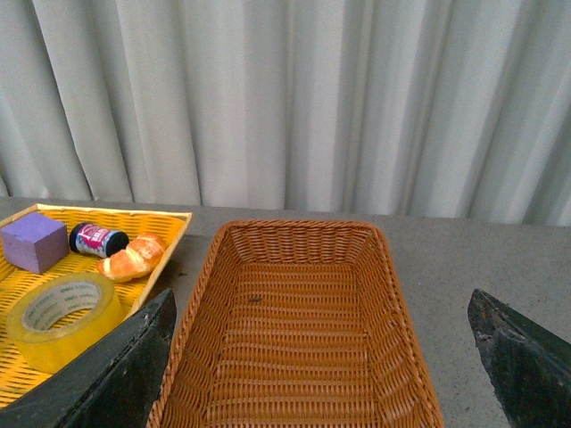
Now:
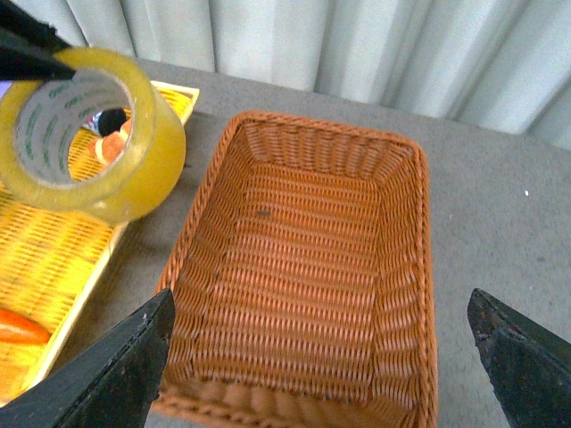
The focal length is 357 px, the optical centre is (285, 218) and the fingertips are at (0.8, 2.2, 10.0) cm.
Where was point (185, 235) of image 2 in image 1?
[188, 314]
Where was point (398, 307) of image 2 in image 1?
[388, 352]
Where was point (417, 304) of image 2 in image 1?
[402, 341]
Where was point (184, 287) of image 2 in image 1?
[189, 362]
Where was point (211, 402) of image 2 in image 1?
out of view
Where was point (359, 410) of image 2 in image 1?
out of view
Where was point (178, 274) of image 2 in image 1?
[184, 347]
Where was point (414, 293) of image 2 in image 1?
[398, 334]
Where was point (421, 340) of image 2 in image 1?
[413, 368]
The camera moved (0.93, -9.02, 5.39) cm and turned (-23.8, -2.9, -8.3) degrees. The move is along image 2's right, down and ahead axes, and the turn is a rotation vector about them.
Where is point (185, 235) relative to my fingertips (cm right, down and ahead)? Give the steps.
In image 1: (188, 314)
Lens distortion: small
Without the rotation = (188, 314) rotated by (23.8, 2.9, 8.3) degrees = (207, 150)
Shift in y = 150 - 235 = -85 px
Pixels from centre = 150 - 218 = -68 px
Depth = (focal length * move down - pixels from centre * move ahead) / shift = (357 * (-9.02) - (-68) * 5.39) / (-85) = (-3220.14 - (-366.52)) / (-85) = -2853.62 / (-85) = 33.6 cm
Right of the camera = (x - centre x) * depth / focal length = (185 - 285) * 33.6 / 357 = -9.4 cm
Down from the camera = (y - centre y) * depth / focal length = (235 - 218) * 33.6 / 357 = 1.6 cm
Offset = (right, down, depth) - fingertips = (-9.4, 1.6, 33.6) - (0.8, 2.2, 10.0) = (-10.2, -0.6, 23.6) cm
Would the fingertips close on that exact spot? no
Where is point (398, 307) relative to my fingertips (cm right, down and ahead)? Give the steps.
In image 1: (388, 352)
Lens distortion: small
Without the rotation = (388, 352) rotated by (23.8, 2.9, 8.3) degrees = (391, 213)
Shift in y = 213 - 307 = -94 px
Pixels from centre = 213 - 218 = -5 px
Depth = (focal length * move down - pixels from centre * move ahead) / shift = (357 * (-9.02) - (-5) * 5.39) / (-94) = (-3220.14 - (-26.95)) / (-94) = -3193.19 / (-94) = 34.0 cm
Right of the camera = (x - centre x) * depth / focal length = (398 - 285) * 34.0 / 357 = 10.8 cm
Down from the camera = (y - centre y) * depth / focal length = (307 - 218) * 34.0 / 357 = 8.5 cm
Offset = (right, down, depth) - fingertips = (10.8, 8.5, 34.0) - (0.8, 2.2, 10.0) = (10.0, 6.3, 24.0) cm
Would the fingertips close on that exact spot? no
